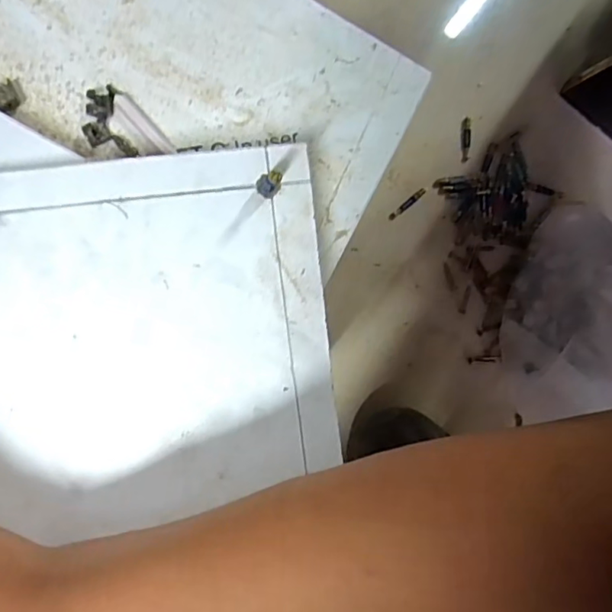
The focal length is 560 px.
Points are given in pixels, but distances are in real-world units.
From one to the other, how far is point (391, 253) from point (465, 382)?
0.15 m

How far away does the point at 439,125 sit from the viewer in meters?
0.54

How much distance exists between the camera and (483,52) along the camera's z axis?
532 mm

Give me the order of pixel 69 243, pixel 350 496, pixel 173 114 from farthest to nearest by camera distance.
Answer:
pixel 173 114 → pixel 69 243 → pixel 350 496

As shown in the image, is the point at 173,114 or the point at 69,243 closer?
the point at 69,243

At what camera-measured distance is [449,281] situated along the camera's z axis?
1.823 ft

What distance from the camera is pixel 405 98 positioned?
1.048 ft

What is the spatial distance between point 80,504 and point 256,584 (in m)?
0.12

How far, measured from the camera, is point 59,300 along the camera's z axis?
0.867 feet

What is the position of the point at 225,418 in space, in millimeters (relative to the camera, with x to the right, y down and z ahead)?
(-40, 56, 281)

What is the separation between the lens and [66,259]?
263 mm

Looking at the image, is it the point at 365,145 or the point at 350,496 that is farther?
the point at 365,145

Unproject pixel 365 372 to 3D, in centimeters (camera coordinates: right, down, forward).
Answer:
(5.8, 6.5, 55.1)

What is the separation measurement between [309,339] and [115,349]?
0.311 feet

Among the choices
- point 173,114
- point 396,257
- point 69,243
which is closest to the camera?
point 69,243

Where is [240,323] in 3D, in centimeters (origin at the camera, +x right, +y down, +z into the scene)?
(-3.2, 0.8, 27.9)

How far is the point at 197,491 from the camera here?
27.9 centimetres

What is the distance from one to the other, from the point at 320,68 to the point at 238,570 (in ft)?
0.83

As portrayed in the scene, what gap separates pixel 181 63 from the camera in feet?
0.99

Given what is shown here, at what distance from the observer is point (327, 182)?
0.32 m

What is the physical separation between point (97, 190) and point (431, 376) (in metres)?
0.39

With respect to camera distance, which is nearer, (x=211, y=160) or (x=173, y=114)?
(x=211, y=160)

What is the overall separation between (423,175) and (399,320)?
141 mm
